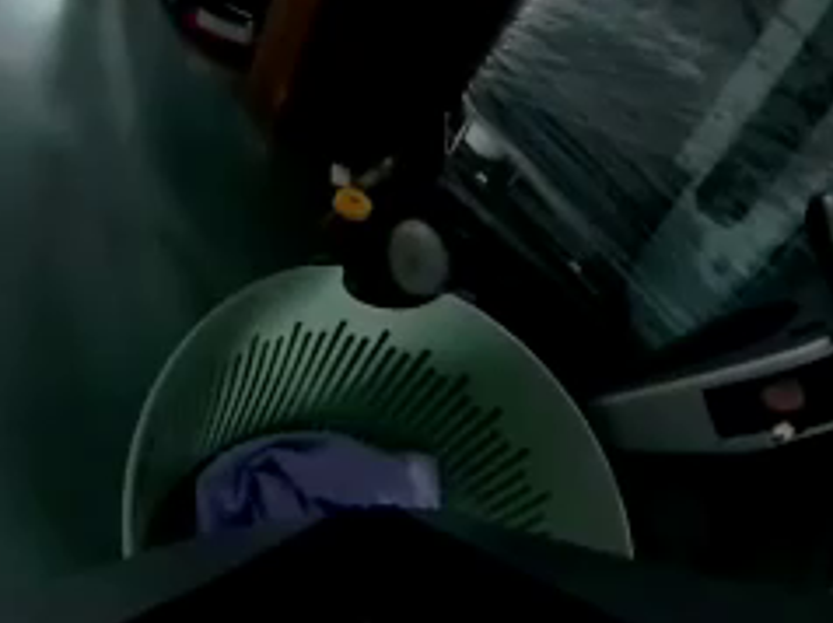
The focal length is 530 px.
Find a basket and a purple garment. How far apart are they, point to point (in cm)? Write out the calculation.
Basket: pixel (292, 344), depth ≈ 44.1 cm
Purple garment: pixel (316, 495), depth ≈ 46.3 cm
Difference in the image plane ≈ 14.6 cm
Depth difference = 46.3 − 44.1 = 2.2 cm
Total distance = √(difference in the image plane² + depth difference²) = √(14.6² + 2.2²) = 14.8 cm
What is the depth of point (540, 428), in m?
0.41
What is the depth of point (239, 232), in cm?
80.4
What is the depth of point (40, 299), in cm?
59.7
